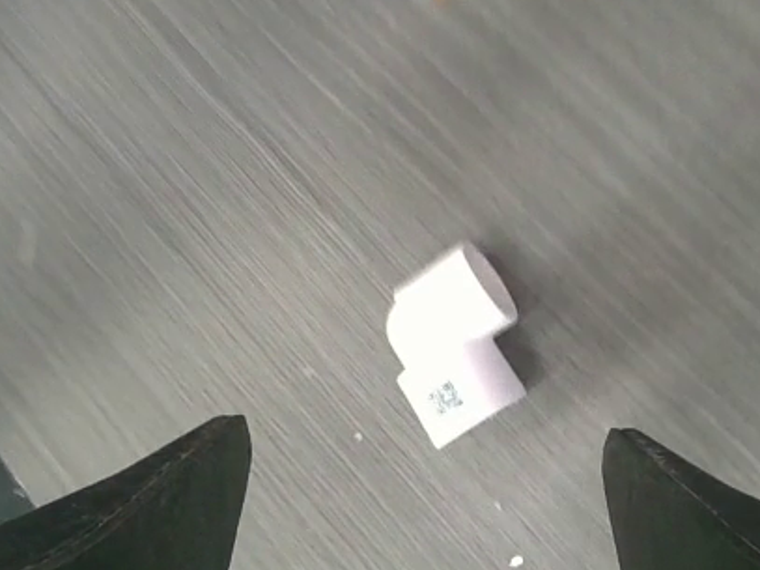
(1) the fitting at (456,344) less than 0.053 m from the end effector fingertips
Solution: No
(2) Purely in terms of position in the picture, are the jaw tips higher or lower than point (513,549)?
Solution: Higher
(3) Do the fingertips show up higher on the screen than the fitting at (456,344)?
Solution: No
